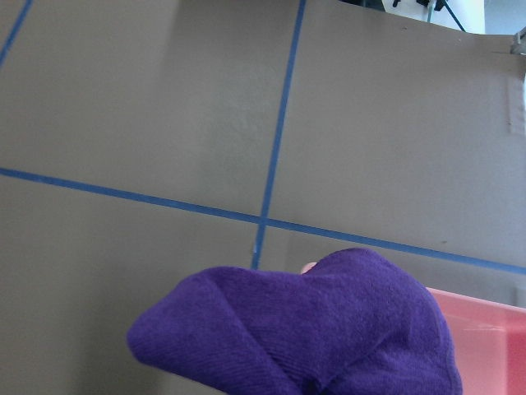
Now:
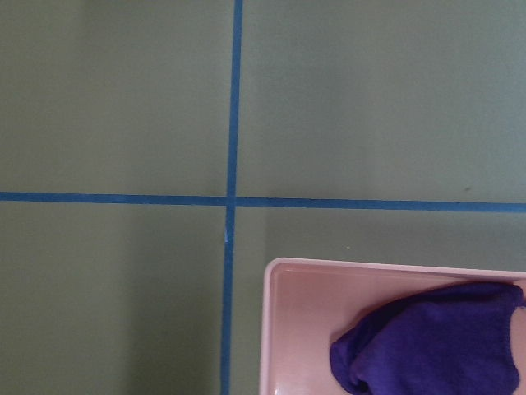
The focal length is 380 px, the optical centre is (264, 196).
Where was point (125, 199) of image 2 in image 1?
[177, 204]
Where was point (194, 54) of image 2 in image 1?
[249, 103]
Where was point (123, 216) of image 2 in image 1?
[174, 218]
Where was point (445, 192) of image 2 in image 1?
[427, 241]
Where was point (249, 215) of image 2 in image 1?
[275, 234]
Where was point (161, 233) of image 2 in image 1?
[203, 236]
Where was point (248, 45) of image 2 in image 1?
[292, 104]
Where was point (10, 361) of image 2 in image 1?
[53, 325]
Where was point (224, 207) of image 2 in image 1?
[257, 225]
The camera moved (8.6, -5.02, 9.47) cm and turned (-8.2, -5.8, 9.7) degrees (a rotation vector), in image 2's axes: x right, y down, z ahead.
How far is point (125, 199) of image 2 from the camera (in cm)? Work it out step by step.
Match in image 1: (177, 204)
Lens distortion: small
Without the rotation = (177, 204) rotated by (8.2, 5.8, -9.7) degrees = (214, 161)
Parallax in x = 214 - 125 = 89 px
Pixels from centre = 214 - 264 = -50 px
Depth = (focal length · move right - pixels from centre · move ahead) / parallax = (380 · 8.6 - (-50) · 9.47) / 89 = (3268 - (-473.5)) / 89 = 3741.5 / 89 = 42.0 cm
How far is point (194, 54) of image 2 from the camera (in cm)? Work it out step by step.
Match in image 1: (249, 103)
Lens distortion: small
Without the rotation = (249, 103) rotated by (8.2, 5.8, -9.7) degrees = (267, 44)
Parallax in x = 267 - 194 = 73 px
Pixels from centre = 267 - 264 = 3 px
Depth = (focal length · move right - pixels from centre · move ahead) / parallax = (380 · 8.6 - 3 · 9.47) / 73 = (3268 - 28.41) / 73 = 3239.59 / 73 = 44.4 cm
